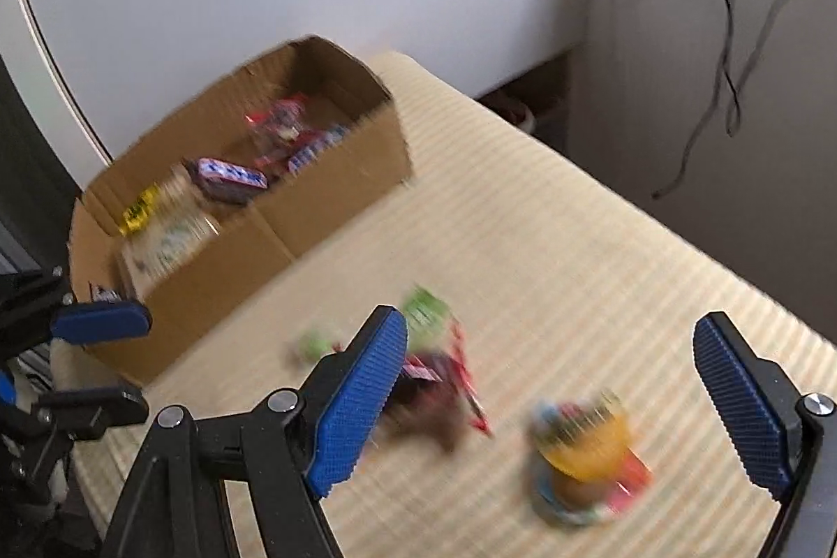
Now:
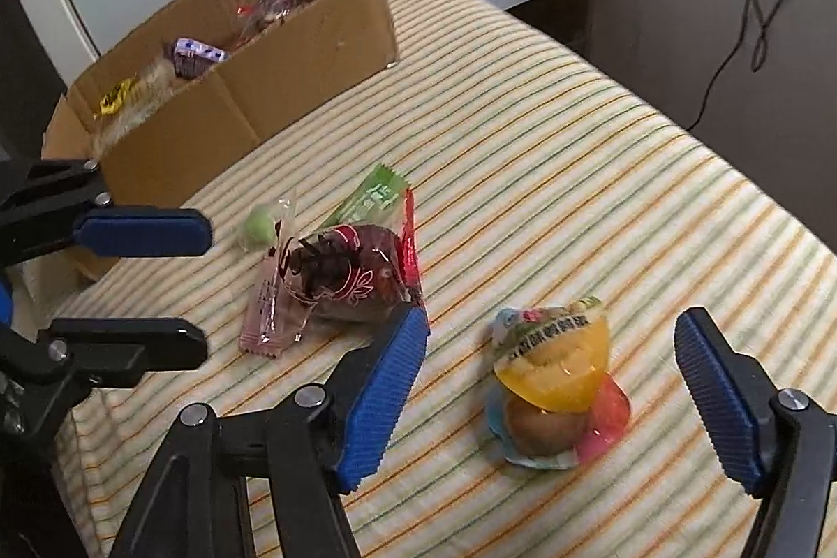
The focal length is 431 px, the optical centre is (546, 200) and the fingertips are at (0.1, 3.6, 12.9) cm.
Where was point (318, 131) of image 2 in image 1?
[350, 251]
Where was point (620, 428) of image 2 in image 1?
[641, 486]
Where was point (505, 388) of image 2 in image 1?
[550, 465]
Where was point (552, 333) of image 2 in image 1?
[585, 426]
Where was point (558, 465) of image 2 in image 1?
[597, 517]
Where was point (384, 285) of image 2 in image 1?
[438, 392]
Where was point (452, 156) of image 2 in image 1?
[479, 275]
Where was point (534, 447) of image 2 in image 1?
[577, 505]
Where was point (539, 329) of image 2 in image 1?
[575, 423]
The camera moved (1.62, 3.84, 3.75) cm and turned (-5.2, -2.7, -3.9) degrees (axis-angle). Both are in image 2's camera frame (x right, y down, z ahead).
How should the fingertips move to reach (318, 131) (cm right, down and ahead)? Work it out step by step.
Same point in image 1: (350, 251)
Lens distortion: too large to triangulate
Depth ≈ 20.8 cm
Right of the camera ≈ -12.3 cm
Down from the camera ≈ -3.7 cm
Offset = (right, down, depth) - fingertips = (-12.3, -3.7, 20.8) - (0.1, 3.6, 12.9) = (-12.4, -7.3, 7.9) cm
Between the fingers? no
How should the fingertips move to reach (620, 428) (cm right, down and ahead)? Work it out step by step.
Same point in image 1: (641, 486)
Lens distortion: too large to triangulate
Depth ≈ 12.2 cm
Right of the camera ≈ 2.4 cm
Down from the camera ≈ 7.3 cm
Offset = (right, down, depth) - fingertips = (2.4, 7.3, 12.2) - (0.1, 3.6, 12.9) = (2.3, 3.7, -0.7) cm
Between the fingers? no
